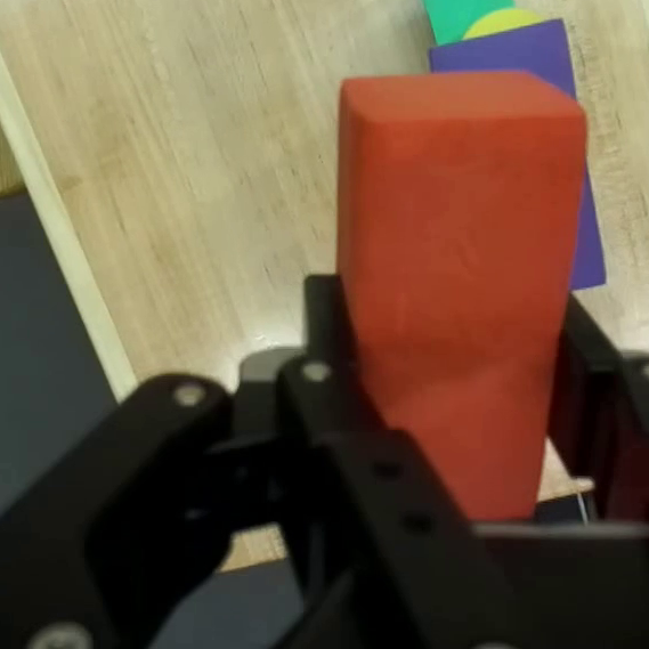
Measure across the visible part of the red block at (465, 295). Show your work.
Physical size ≈ 3.7 cm
Opposite edges: (343, 294), (569, 297)
Size in pixels = √((569 − 343)² + (297 − 294)²) = 226 px
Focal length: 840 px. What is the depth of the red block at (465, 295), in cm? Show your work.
Depth = focal length × physical size ÷ size in pixels = 840 × 3.7 ÷ 226 = 13.8 cm
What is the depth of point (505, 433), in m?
0.148
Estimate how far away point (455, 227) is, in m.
0.133
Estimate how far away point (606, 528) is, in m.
0.096
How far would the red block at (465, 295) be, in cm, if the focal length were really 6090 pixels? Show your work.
Depth = focal length × physical size ÷ size in pixels = 6090 × 3.7 ÷ 226 = 99.7 cm
